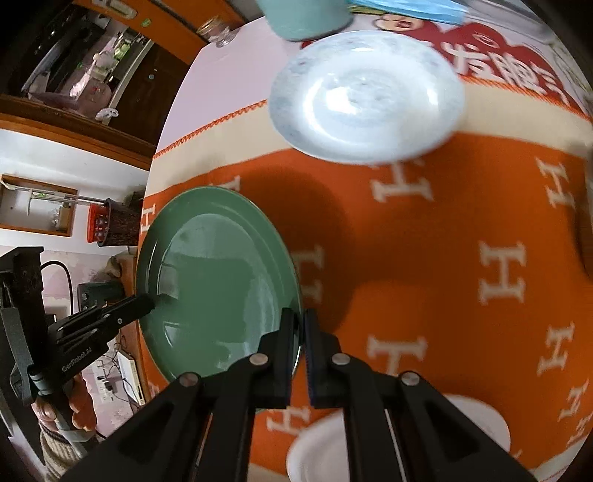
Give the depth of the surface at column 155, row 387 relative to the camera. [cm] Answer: approx. 28.1 cm
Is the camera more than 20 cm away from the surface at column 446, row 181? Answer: no
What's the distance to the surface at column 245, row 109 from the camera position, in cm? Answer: approx. 23.2 cm
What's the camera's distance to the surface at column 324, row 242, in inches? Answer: approx. 7.2 in
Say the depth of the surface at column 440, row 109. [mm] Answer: approx. 130 mm
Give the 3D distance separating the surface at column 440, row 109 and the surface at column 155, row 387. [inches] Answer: approx. 20.5 in
